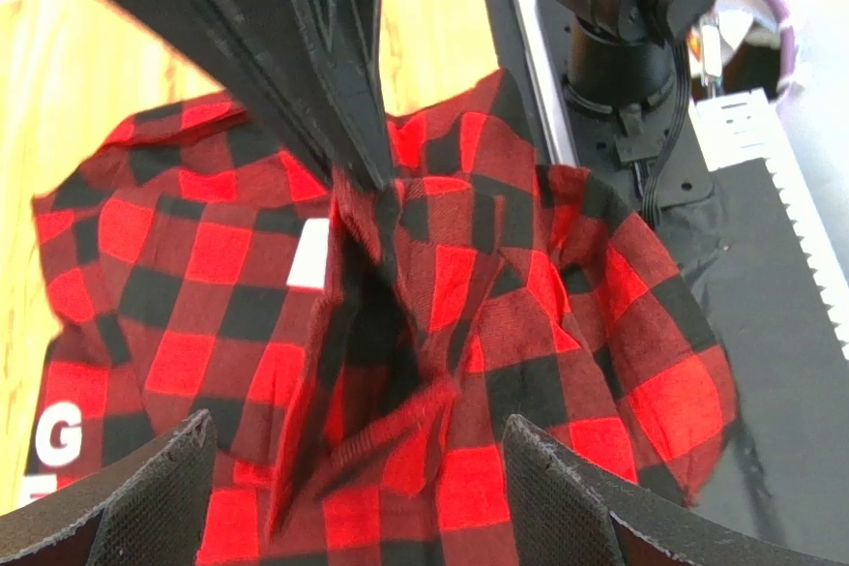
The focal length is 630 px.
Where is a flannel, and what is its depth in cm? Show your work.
Pixel: (483, 301)
Opposite edges: (40, 390), (731, 381)
Size in the image = √((731 - 40)² + (390 - 381)²) = 691 px
Actual size ≈ 39.4 cm
Depth = focal length × actual size / size in the image = 630 × 39.4 / 691 = 35.9 cm
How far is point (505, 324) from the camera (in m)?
0.33
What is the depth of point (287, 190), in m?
0.44
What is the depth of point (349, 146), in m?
0.15
